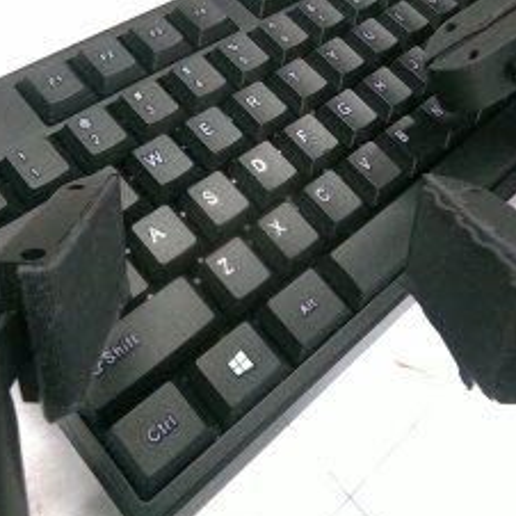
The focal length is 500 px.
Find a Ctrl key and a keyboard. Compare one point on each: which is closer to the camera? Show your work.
Ctrl key: pixel (158, 434), depth ≈ 11.1 cm
Keyboard: pixel (247, 99), depth ≈ 15.4 cm
Comparison: 11.1 < 15.4
Answer: Ctrl key
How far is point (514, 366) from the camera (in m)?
0.080
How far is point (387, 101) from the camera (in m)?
0.164
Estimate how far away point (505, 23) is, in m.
0.142
